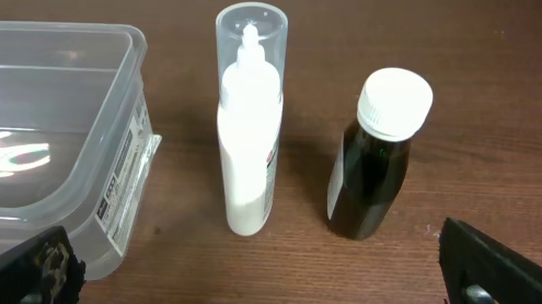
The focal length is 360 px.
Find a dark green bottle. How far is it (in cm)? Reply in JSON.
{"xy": [369, 171], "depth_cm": 17.8}
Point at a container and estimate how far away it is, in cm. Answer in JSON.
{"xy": [26, 142], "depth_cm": 28.6}
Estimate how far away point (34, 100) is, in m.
0.28
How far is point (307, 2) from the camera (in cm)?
42.9
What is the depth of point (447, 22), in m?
0.40
